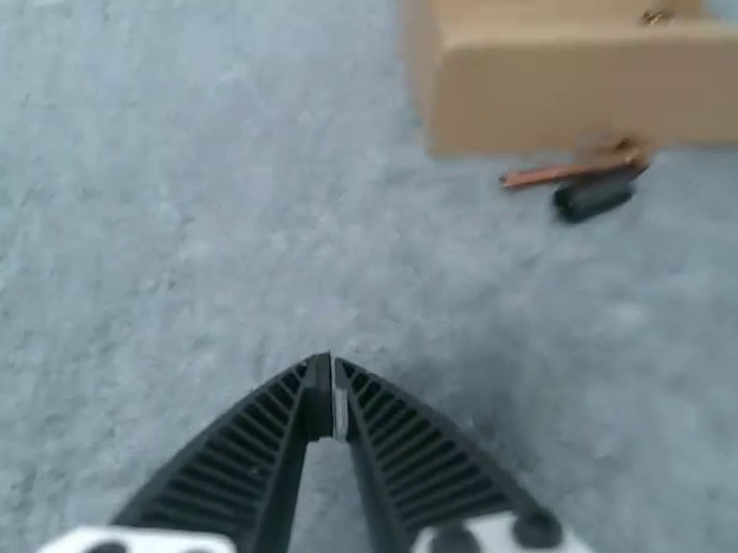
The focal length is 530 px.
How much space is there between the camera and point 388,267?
237 millimetres

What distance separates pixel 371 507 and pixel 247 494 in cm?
2.1

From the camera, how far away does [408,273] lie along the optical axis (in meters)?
0.235

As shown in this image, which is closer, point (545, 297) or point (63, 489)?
point (63, 489)

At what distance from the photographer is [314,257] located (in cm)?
24.0

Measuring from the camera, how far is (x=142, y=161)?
10.85 inches

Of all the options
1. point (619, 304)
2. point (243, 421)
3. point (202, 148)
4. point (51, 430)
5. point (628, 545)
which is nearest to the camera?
point (243, 421)

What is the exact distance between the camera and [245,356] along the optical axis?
0.210 m

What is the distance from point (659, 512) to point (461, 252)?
0.403 feet

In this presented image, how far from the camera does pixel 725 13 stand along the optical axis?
323 mm

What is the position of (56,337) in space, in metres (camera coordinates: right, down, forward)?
(-0.125, 0.024, 0.213)

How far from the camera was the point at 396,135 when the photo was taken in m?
0.292

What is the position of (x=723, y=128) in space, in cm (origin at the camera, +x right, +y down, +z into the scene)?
(18.2, -7.6, 27.6)

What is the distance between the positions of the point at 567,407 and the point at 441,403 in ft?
0.152

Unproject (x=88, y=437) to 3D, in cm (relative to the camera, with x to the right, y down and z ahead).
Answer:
(-10.0, 5.8, 19.0)

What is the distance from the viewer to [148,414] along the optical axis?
0.196 metres

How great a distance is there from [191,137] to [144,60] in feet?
0.281

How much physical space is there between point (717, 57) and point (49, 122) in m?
0.337

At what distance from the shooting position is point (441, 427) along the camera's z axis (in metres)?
0.100

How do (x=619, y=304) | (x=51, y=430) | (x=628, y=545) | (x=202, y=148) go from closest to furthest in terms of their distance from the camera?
(x=628, y=545)
(x=51, y=430)
(x=619, y=304)
(x=202, y=148)

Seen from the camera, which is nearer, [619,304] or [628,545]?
[628,545]

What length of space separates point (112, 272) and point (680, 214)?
0.263 meters

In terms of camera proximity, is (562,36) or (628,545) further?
(562,36)
